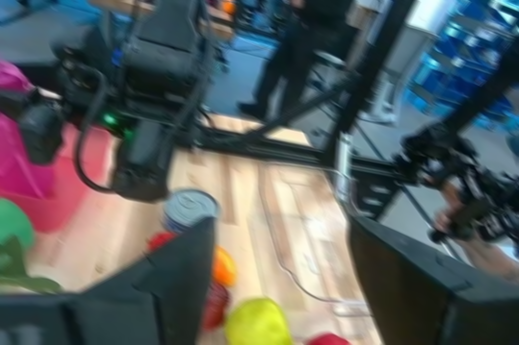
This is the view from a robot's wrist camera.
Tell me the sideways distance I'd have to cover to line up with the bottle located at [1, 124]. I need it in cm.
left by 29.8cm
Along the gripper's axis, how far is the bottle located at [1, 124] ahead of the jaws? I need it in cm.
24.6cm
